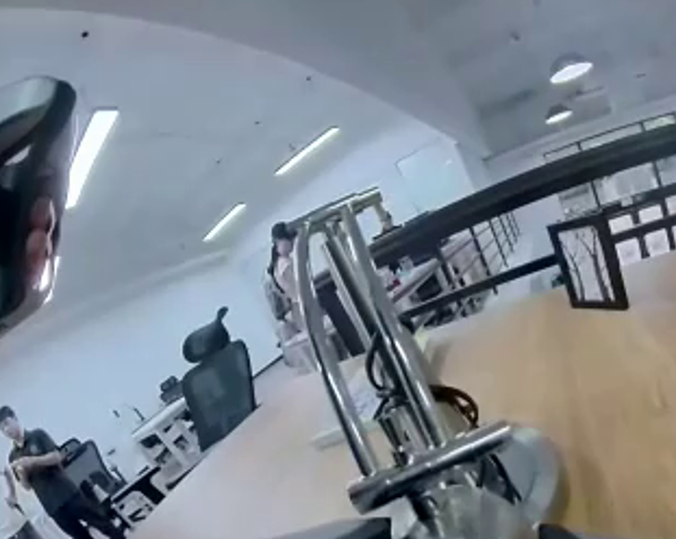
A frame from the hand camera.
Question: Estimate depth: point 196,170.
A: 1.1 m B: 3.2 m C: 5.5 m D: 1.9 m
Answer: C

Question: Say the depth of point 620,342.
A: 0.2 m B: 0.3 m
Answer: B

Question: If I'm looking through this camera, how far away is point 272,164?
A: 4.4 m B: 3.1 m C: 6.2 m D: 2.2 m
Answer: C

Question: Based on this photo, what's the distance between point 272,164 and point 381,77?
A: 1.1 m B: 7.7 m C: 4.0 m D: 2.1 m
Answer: C

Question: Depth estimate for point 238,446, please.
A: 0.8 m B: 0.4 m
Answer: A

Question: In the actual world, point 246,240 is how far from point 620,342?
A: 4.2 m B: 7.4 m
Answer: B

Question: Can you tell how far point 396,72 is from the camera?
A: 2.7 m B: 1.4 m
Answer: A

